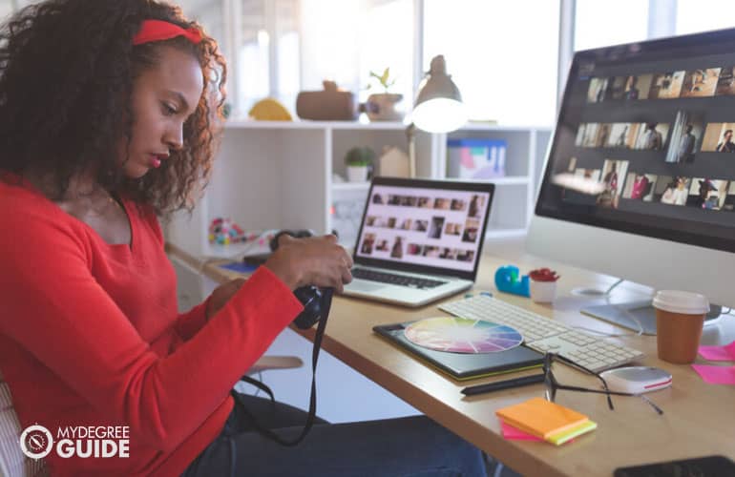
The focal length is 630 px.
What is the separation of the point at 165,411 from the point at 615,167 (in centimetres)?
92

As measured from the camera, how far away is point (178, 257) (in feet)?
6.16

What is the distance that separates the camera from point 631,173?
119 cm

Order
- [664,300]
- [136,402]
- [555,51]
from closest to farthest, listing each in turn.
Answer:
[136,402] → [664,300] → [555,51]

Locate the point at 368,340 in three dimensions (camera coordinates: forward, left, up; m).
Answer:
(1.02, 0.00, -0.16)

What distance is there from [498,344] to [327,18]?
4.27 metres

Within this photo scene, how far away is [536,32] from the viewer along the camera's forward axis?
2.46 metres

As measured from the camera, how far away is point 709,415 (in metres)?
0.75

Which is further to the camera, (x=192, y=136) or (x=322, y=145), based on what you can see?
(x=322, y=145)

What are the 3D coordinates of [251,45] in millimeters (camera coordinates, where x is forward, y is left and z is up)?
(5215, 954, 1590)

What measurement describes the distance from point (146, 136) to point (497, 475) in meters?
1.21

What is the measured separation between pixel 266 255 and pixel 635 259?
87cm

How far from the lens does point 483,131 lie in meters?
2.37

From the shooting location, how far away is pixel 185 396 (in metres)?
0.76

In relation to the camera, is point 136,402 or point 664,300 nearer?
point 136,402

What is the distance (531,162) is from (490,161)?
6.0 inches

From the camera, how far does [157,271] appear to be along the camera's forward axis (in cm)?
101

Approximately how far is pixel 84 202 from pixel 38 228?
0.52ft

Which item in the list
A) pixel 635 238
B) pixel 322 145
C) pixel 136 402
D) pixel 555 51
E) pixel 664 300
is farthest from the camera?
pixel 555 51

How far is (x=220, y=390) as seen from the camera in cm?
78

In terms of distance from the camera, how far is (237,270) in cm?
154

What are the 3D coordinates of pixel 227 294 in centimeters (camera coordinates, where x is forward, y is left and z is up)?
(116, 26, -10)
